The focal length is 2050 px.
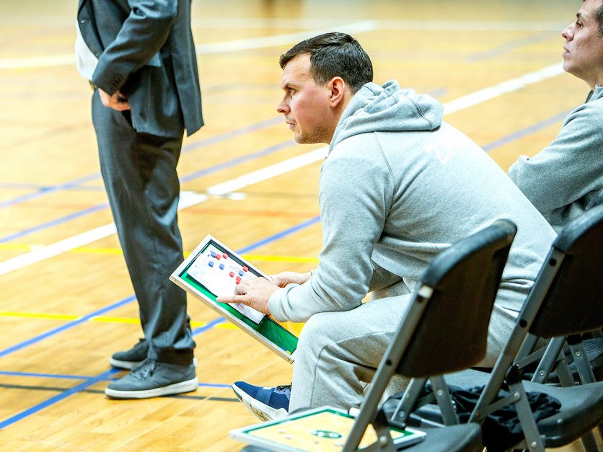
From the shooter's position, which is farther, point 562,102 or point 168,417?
point 562,102

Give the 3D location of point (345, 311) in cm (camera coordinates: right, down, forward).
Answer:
(11, 21, 515)

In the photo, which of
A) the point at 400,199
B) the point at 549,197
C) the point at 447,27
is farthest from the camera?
the point at 447,27

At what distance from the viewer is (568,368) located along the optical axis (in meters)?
5.14

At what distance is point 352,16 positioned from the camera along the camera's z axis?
38473 millimetres

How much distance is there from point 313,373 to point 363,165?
53cm

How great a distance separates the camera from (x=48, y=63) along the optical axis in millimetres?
27345

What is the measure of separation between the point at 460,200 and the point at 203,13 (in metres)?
36.2

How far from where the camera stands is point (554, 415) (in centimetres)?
457

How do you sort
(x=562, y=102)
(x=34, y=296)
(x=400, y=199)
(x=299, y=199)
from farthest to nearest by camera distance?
1. (x=562, y=102)
2. (x=299, y=199)
3. (x=34, y=296)
4. (x=400, y=199)

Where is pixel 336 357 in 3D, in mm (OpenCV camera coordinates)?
(86, 324, 5036)

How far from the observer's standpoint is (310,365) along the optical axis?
5043 millimetres

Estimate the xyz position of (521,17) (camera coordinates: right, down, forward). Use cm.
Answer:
(389, -369, 3633)

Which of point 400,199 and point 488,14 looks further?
point 488,14

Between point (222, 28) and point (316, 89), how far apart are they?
29.6m

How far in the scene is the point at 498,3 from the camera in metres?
42.3

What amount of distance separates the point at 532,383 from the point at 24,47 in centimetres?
2635

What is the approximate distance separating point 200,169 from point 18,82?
9310 millimetres

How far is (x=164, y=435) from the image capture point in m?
6.81

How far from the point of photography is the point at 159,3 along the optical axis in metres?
6.98

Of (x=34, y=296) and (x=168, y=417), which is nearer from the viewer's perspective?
(x=168, y=417)

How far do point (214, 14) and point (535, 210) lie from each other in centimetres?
3546

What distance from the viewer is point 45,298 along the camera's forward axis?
978 centimetres
